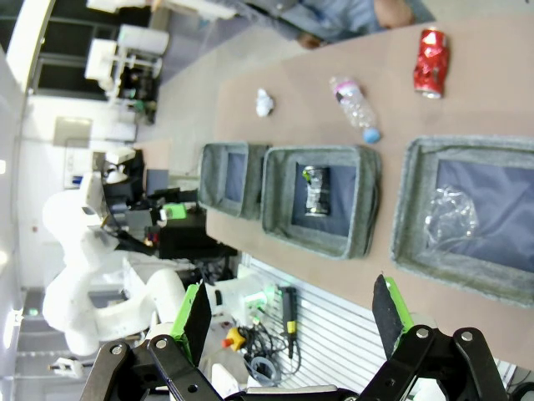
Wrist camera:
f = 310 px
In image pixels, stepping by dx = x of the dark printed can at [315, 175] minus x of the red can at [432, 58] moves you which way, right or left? left
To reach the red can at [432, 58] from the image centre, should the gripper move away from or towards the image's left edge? away from
